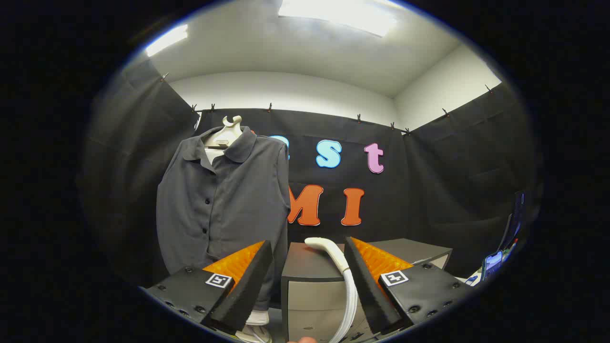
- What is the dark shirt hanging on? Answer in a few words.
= A pale clothes hanger.
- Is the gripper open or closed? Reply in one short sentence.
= The gripper is open, with a gap between its two fingers.
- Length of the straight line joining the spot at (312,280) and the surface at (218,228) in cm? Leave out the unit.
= 28.9
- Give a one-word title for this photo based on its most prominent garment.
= Shirt
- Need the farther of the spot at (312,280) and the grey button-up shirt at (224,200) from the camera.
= grey button-up shirt
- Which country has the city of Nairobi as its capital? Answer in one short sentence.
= Nairobi is the capital of Kenya.
